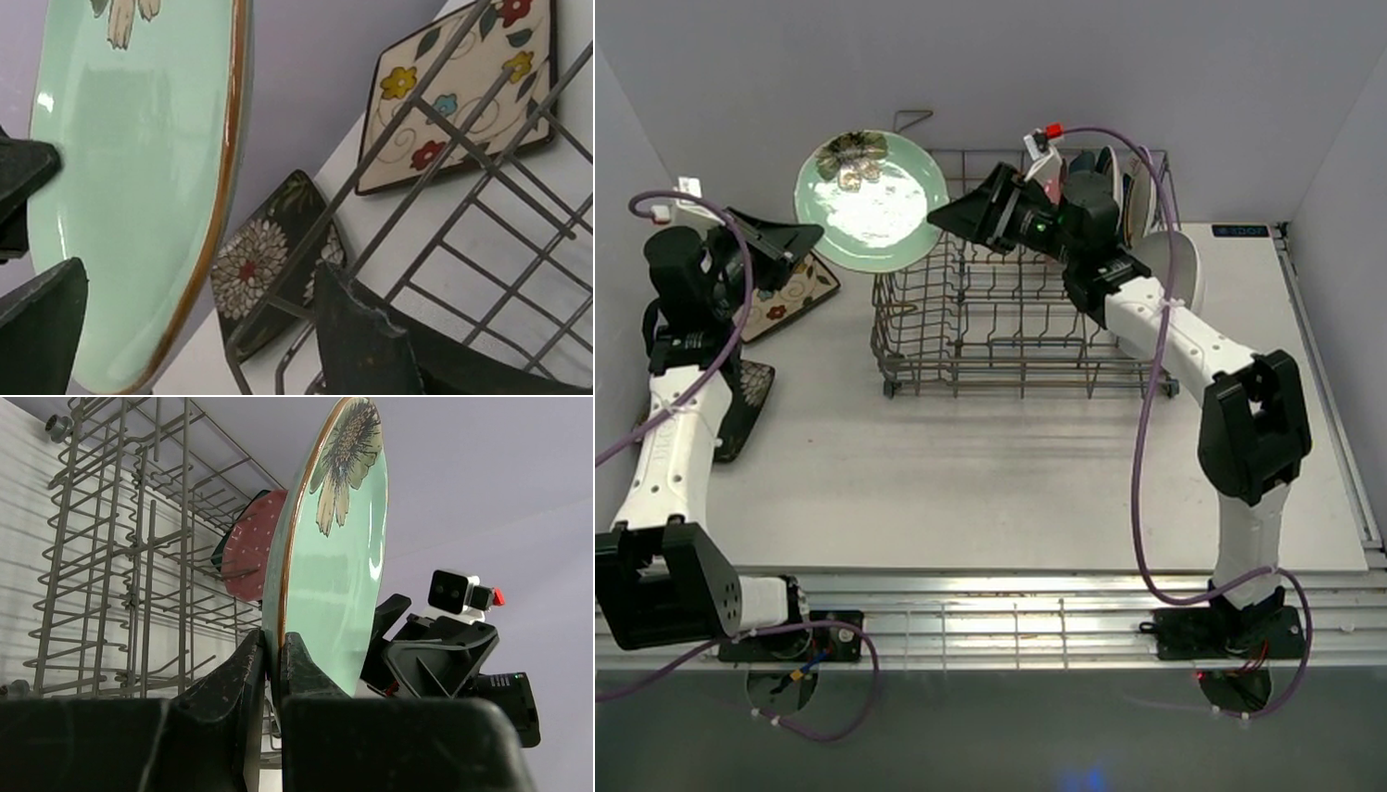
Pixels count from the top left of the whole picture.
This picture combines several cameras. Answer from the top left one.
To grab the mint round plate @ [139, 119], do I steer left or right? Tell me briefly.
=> The mint round plate @ [139, 119]? left.
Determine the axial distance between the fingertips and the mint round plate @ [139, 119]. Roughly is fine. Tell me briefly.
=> About 8 cm.
